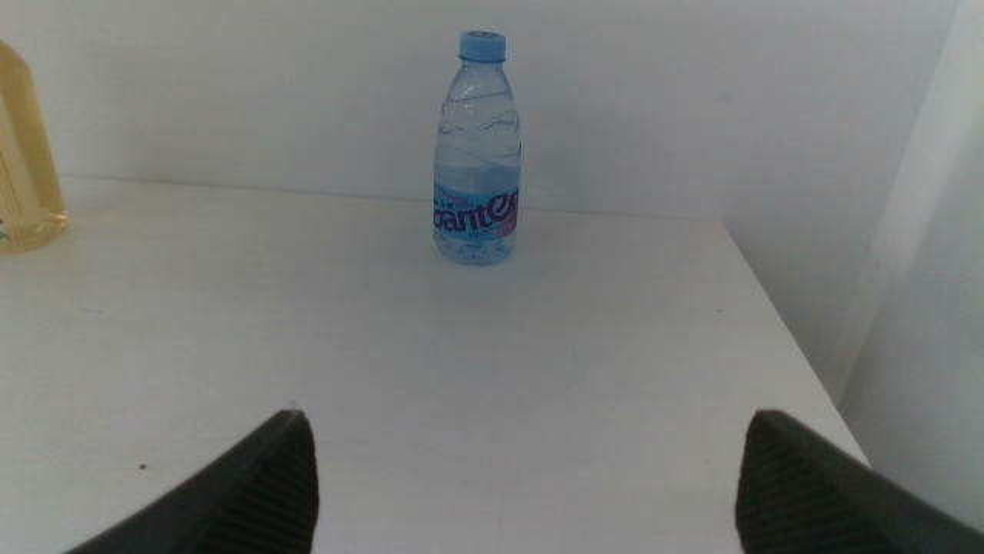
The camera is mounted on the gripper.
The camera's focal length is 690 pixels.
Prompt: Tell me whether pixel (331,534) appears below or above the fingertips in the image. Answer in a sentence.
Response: Pixel (331,534) appears below the fingertips in the image.

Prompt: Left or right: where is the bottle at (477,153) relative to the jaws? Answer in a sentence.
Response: Relative to the end effector, the bottle at (477,153) falls on the left.

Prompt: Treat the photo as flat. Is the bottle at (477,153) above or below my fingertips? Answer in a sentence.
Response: In the photo, the bottle at (477,153) is above the fingertips.

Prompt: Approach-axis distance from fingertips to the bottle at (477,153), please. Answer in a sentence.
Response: For the fingertips to be even with the bottle at (477,153), the arm must advance 0.396 metres.

